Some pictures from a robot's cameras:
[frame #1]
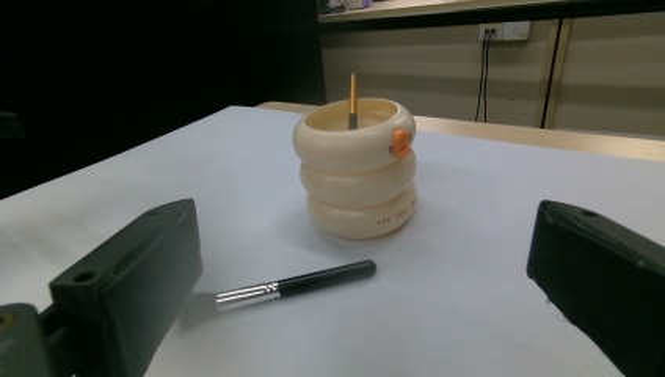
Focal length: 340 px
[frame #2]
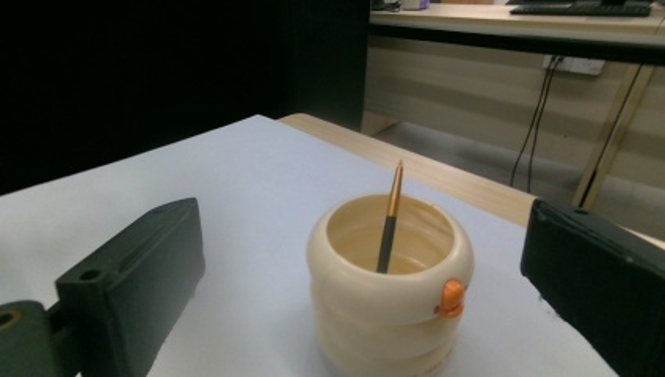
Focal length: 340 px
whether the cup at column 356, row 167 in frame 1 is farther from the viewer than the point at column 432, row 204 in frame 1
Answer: no
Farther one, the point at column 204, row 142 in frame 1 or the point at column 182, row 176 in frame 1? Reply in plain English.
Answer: It's the point at column 204, row 142 in frame 1.
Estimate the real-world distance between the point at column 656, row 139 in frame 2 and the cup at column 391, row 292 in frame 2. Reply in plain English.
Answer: I'd say 1419 mm.
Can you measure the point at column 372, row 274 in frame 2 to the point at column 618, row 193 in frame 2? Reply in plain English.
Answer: Close to 1507 mm.
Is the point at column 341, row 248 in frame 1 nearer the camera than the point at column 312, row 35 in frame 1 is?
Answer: yes
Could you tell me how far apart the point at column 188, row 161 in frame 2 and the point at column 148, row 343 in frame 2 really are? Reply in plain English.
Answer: I'd say 489 mm.
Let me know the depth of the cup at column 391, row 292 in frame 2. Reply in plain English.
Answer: It's 178 mm away.
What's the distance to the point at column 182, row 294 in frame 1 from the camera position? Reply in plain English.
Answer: 82 mm.
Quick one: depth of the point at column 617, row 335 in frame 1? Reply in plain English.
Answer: It's about 68 mm away.
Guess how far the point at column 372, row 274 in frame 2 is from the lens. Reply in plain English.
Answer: About 183 mm.
